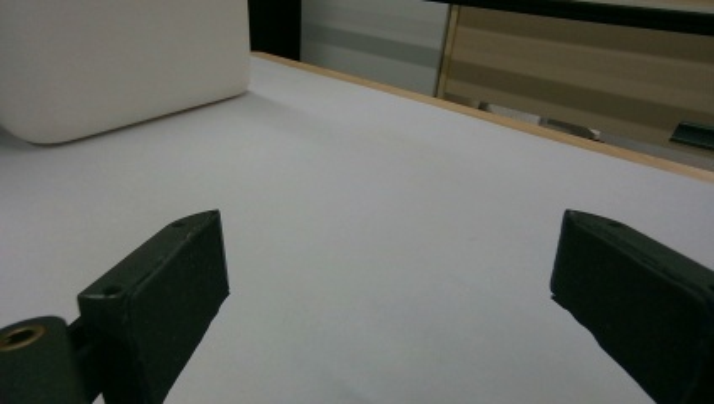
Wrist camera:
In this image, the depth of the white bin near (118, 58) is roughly 31.5 centimetres.
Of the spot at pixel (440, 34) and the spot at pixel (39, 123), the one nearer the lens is the spot at pixel (39, 123).
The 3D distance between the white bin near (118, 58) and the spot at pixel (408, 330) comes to 32.8 centimetres.
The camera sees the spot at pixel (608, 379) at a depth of 16.3 centimetres.
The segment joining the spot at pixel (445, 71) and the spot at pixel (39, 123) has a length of 142.5 centimetres.
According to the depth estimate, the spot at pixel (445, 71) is 148.9 centimetres from the camera.
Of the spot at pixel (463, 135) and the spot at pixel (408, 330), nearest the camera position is the spot at pixel (408, 330).
